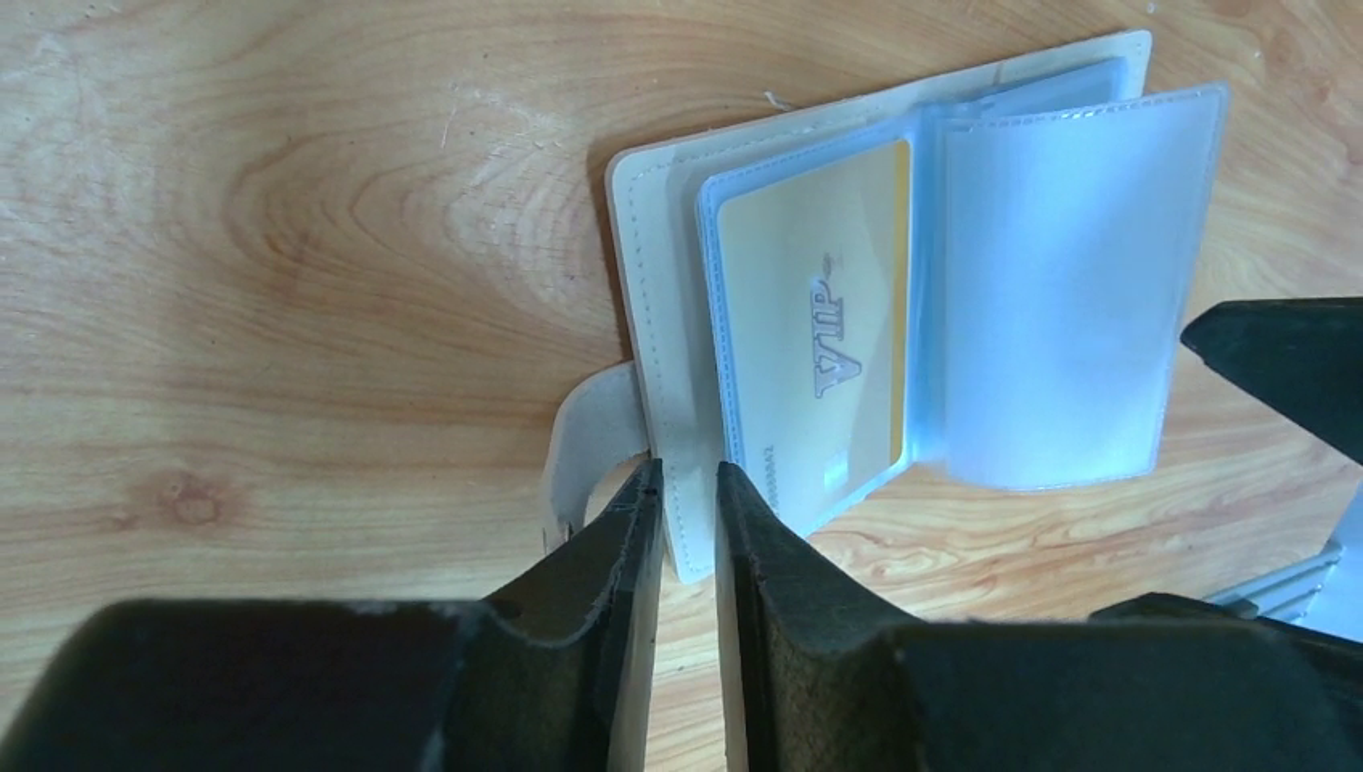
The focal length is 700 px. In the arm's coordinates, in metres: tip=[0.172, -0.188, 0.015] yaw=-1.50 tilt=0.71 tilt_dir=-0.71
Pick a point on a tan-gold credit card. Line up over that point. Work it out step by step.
Tan-gold credit card: pixel (807, 221)
Going straight down, the gripper lands at: (676, 464)
Error right in the picture: about 0.025 m
Error up in the picture: about 0.052 m
Picture right, in the arm's axes = (cos(yaw), sin(yaw)) = (cos(-1.50), sin(-1.50)) = (0.071, -0.997)
Picture up, in the arm's axes = (-sin(yaw), cos(yaw)) = (0.997, 0.071)
Move = error right * picture right + error up * picture up = 0.025 * (0.071, -0.997) + 0.052 * (0.997, 0.071) = (0.054, -0.021) m
Goal = tip + move = (0.172, -0.188) + (0.054, -0.021) = (0.226, -0.209) m
Length of the move = sqrt(0.054^2 + (-0.021)^2) = 0.058 m
Lined up to begin with (within 0.02 m)? 0.058 >= 0.02, so no
